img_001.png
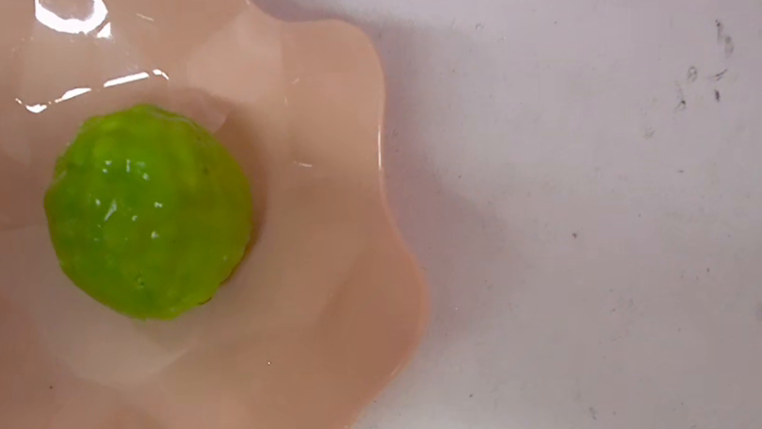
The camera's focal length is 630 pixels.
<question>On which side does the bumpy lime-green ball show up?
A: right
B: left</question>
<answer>B: left</answer>
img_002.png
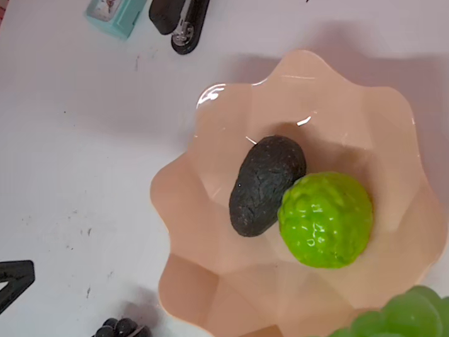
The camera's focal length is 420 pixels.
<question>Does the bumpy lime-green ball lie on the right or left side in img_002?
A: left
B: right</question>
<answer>B: right</answer>
